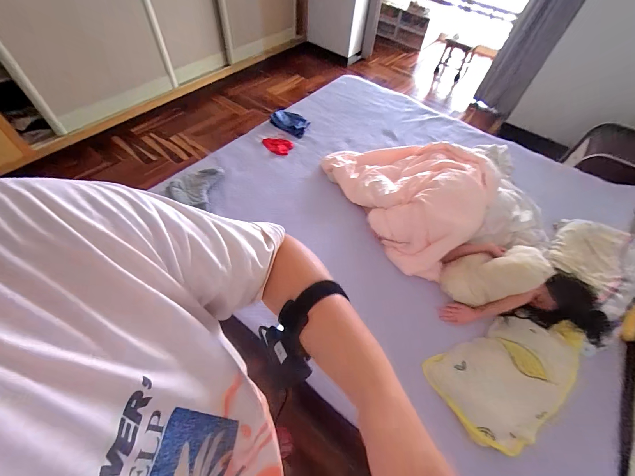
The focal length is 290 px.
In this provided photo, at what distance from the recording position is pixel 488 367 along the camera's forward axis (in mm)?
921

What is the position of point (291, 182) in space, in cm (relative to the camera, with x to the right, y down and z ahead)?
(-14.0, -30.5, 156.7)

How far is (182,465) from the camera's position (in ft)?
0.751

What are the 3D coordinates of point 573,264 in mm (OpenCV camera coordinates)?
(1068, 108, 1192)

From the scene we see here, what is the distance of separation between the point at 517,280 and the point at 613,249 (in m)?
0.635

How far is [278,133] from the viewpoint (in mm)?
1765

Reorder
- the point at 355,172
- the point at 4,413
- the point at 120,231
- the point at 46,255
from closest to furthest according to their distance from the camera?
1. the point at 4,413
2. the point at 46,255
3. the point at 120,231
4. the point at 355,172

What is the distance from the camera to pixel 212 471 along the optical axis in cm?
25.8

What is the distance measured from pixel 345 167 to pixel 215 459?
4.402ft

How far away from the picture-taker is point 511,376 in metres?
0.897

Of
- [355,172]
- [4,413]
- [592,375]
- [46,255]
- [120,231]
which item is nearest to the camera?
[4,413]

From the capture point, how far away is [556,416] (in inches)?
37.41

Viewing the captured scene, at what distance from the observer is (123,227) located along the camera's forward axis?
206 millimetres

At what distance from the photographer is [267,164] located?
163.5cm

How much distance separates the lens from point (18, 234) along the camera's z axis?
16.5 centimetres

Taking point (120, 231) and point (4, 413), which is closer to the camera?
point (4, 413)

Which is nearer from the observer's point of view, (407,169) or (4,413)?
(4,413)

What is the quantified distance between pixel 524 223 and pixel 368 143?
993 mm

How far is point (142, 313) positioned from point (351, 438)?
1.190 m

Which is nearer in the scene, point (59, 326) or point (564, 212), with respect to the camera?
point (59, 326)

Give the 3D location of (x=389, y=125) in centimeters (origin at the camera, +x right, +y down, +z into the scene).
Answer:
(49.6, -77.7, 195.7)

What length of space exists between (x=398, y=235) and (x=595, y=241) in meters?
0.894

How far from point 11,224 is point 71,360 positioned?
3.38 inches
